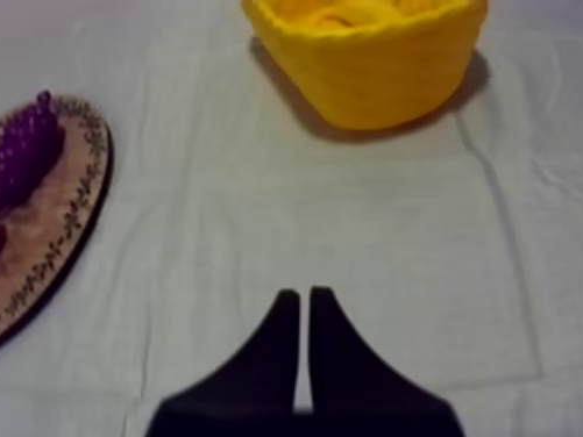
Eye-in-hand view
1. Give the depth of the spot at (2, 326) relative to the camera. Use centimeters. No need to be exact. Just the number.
29
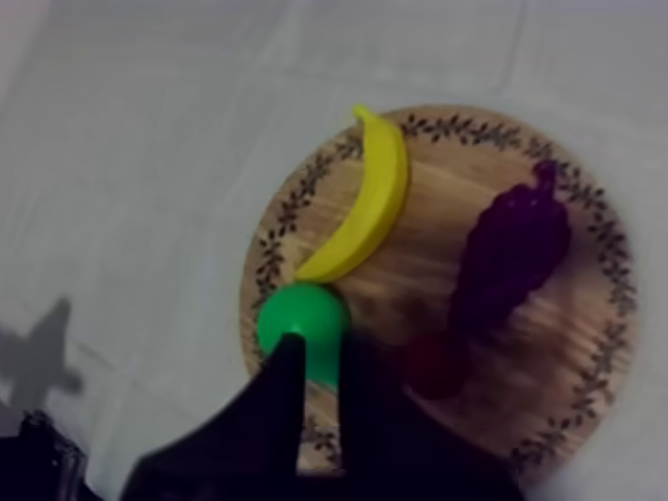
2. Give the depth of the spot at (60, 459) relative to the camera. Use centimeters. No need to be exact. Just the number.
45
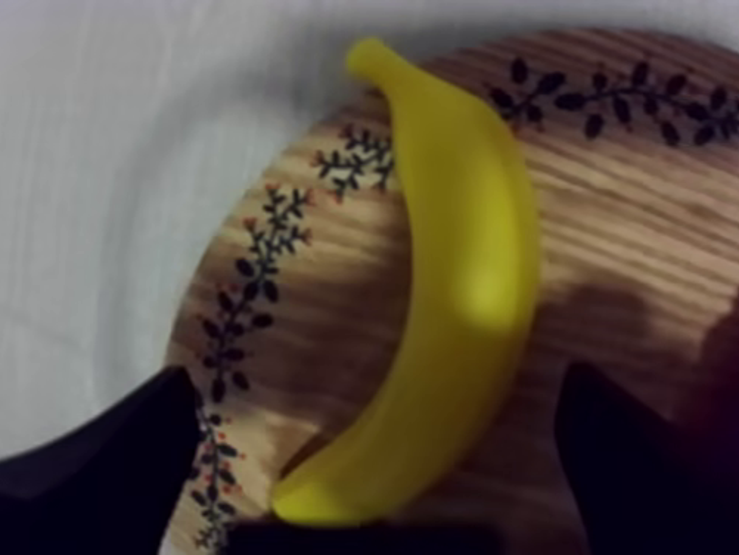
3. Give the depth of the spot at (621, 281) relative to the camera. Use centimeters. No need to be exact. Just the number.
15
